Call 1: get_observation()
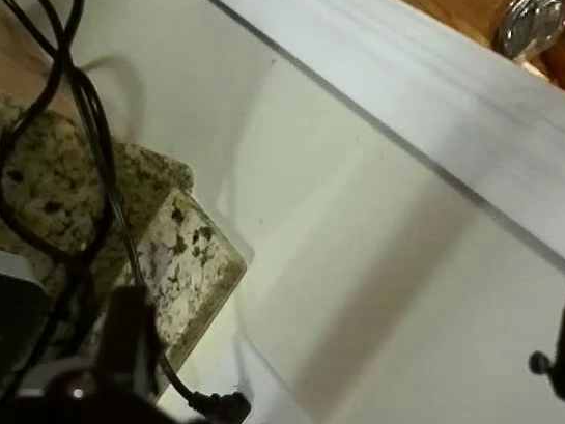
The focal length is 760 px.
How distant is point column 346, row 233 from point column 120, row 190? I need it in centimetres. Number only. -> 19.3
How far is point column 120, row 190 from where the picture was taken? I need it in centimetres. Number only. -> 59.4
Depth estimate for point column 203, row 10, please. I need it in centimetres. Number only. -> 68.7
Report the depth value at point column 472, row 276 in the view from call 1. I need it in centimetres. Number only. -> 44.1
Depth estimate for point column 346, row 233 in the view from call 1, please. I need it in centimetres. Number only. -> 50.9
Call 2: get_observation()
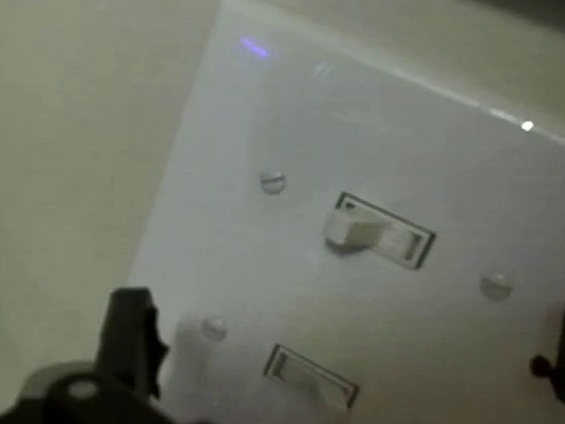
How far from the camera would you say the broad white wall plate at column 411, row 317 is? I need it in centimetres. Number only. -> 19.3
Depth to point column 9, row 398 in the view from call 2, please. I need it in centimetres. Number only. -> 24.2
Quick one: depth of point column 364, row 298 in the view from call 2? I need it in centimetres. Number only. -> 19.6
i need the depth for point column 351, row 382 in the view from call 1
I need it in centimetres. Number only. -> 47.5
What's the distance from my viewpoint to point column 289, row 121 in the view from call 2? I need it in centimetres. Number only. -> 19.3
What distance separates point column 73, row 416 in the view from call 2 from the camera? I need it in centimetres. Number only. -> 10.5
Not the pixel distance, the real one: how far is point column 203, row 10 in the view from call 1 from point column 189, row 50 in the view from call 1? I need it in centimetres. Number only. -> 3.7
